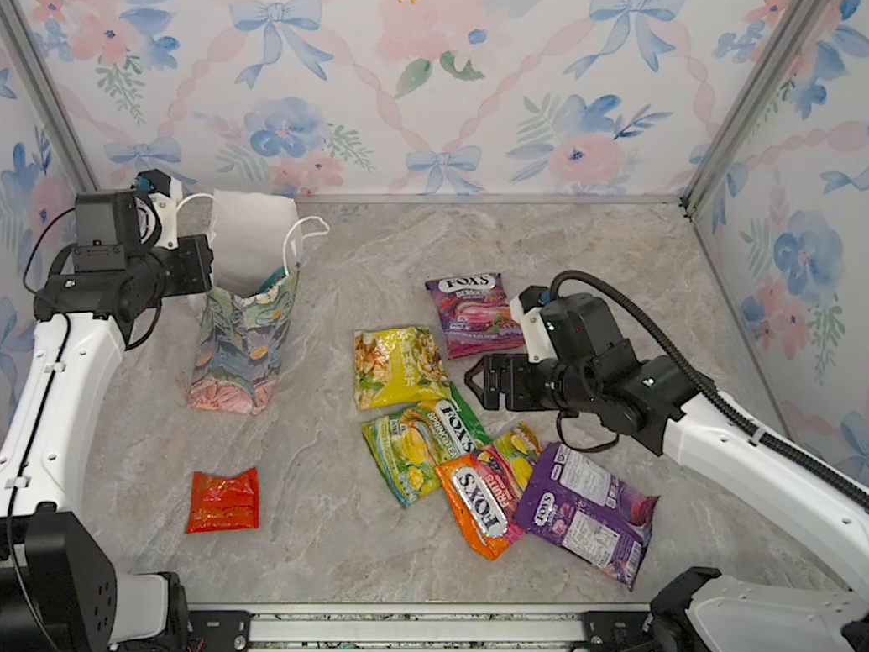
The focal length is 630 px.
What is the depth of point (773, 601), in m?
0.568
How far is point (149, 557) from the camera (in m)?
0.820
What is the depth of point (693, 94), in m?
1.086
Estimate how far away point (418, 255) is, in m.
1.152
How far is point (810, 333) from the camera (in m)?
0.954
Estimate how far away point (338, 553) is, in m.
0.827
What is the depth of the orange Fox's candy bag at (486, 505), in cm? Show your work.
Actual size: about 9.3 cm
Opposite edges: (453, 518), (518, 492)
Apparent size = sqrt((518 - 453)^2 + (518 - 492)^2) = 70 px
Depth = focal length * actual size / apparent size = 630 * 9.3 / 70 = 83.7 cm
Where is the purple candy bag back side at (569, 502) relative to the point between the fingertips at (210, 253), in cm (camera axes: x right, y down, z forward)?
47.3, 32.9, 0.5
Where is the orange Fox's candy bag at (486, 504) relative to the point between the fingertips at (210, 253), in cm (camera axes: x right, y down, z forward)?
36.6, 33.6, 1.6
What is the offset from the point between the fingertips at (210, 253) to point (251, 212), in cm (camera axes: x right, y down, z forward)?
4.2, -5.9, 7.2
